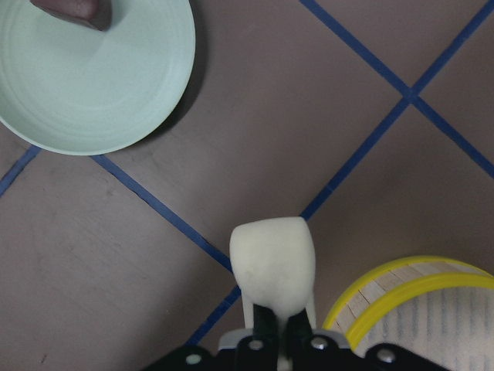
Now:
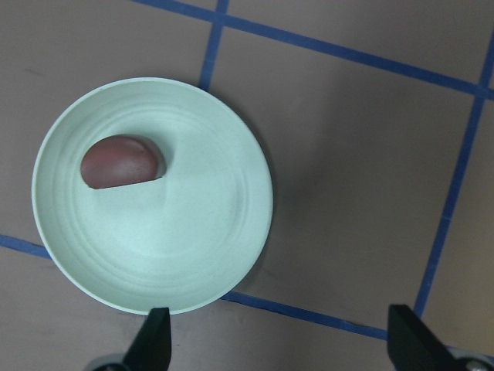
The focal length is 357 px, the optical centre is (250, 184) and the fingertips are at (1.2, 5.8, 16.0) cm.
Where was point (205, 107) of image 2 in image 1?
out of view
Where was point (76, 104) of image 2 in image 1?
out of view
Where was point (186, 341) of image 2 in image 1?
[53, 189]
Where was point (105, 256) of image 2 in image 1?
[18, 79]
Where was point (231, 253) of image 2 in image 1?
[129, 127]
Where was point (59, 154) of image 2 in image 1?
out of view
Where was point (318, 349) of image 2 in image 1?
[166, 251]
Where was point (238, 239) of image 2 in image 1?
[140, 119]
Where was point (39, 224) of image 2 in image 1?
out of view
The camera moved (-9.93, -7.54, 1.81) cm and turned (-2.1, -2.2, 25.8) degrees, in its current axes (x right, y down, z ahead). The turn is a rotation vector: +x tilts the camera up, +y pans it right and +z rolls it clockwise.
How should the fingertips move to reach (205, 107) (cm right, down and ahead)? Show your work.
In image 1: out of view, so can't triangulate
Depth by eye ≈ 30.0 cm
Right of the camera = (x − centre x) × depth ÷ focal length = (205 − 250) × 30.0 ÷ 357 = -3.8 cm
Down from the camera = (y − centre y) × depth ÷ focal length = (107 − 184) × 30.0 ÷ 357 = -6.5 cm
Offset = (right, down, depth) − fingertips = (-3.8, -6.5, 30.0) − (1.2, 5.8, 16.0) = (-5.0, -12.3, 14.0) cm
Would the fingertips close on that exact spot? no
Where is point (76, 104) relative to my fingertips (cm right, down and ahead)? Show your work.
In image 1: out of view, so can't triangulate
Depth by eye ≈ 28.7 cm
Right of the camera = (x − centre x) × depth ÷ focal length = (76 − 250) × 28.7 ÷ 357 = -14.0 cm
Down from the camera = (y − centre y) × depth ÷ focal length = (104 − 184) × 28.7 ÷ 357 = -6.4 cm
Offset = (right, down, depth) − fingertips = (-14.0, -6.4, 28.7) − (1.2, 5.8, 16.0) = (-15.2, -12.2, 12.7) cm
Would the fingertips close on that exact spot? no
